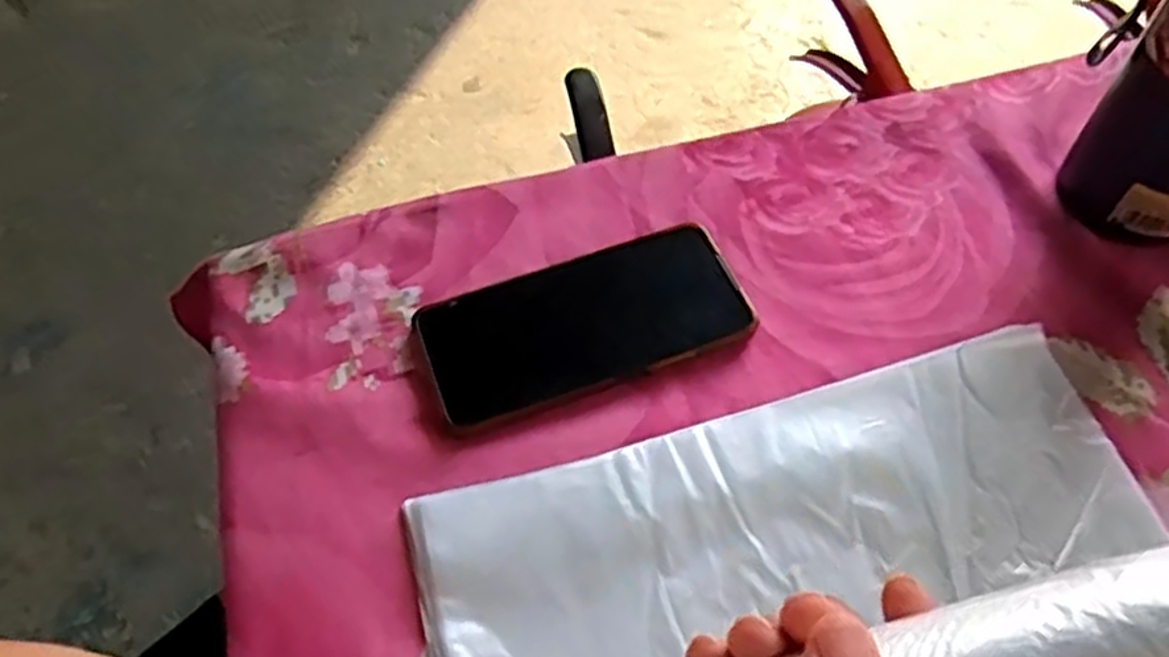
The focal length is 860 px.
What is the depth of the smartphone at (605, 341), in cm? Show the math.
Edges: (431, 376), (731, 272)
Real size parallel to the image plane ≈ 16.1 cm
Apparent size = √((731 - 431)² + (376 - 272)²) = 318 px
Distance = focal length · real size / apparent size = 860 · 16.1 / 318 = 43.5 cm
